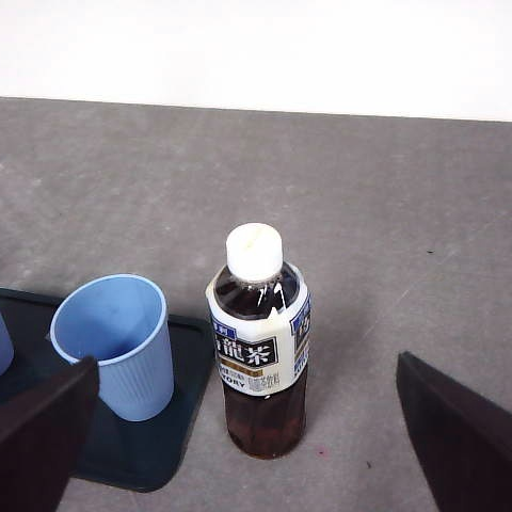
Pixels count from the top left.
what is distance of the oolong bottle located at (259,341) to the camera
In inches, please.
10.6
Measure the width of the oolong bottle located at (259,341) from the image. In inches, please.
2.3
